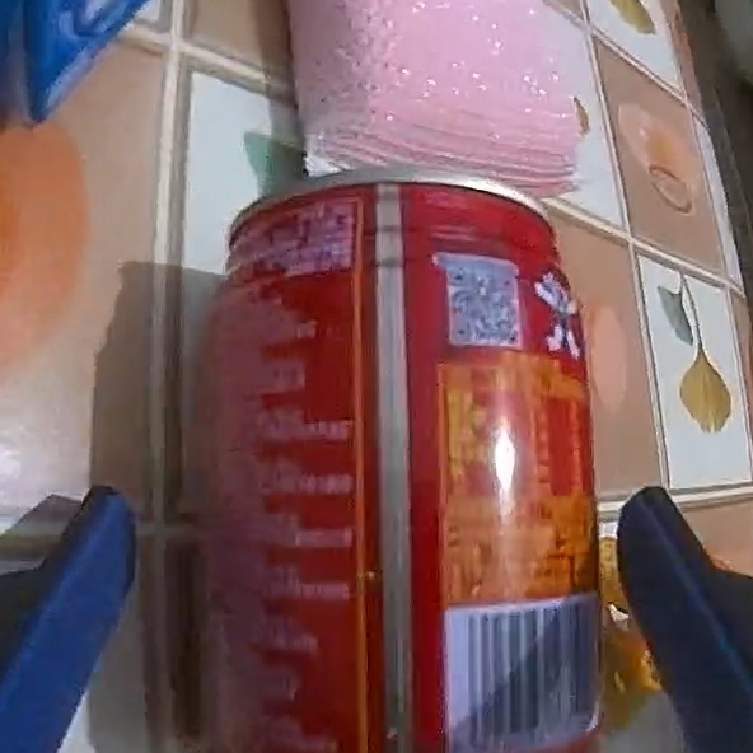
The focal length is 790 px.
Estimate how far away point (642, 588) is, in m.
0.102
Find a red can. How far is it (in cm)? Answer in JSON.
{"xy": [403, 492], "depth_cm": 9.1}
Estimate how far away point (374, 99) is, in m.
0.162
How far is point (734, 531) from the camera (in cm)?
30.2
